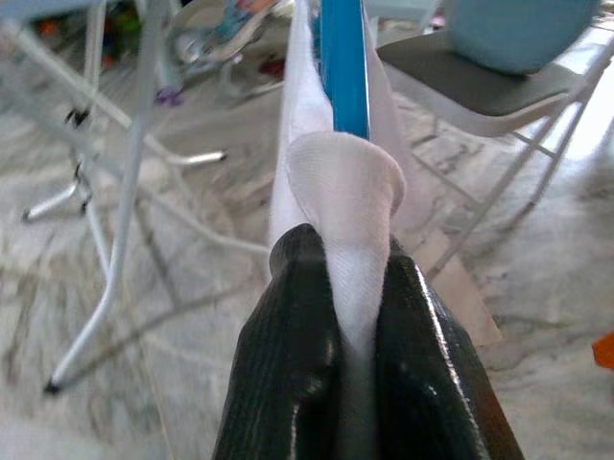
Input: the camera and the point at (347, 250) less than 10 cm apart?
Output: yes
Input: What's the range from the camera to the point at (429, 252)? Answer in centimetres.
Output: 103 cm, roughly.
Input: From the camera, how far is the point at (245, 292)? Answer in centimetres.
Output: Maybe 95 cm.
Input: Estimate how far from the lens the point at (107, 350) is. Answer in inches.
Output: The camera is 34 in from the point at (107, 350).
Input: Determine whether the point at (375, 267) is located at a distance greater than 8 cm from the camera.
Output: no
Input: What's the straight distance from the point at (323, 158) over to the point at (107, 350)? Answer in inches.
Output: About 37 in.
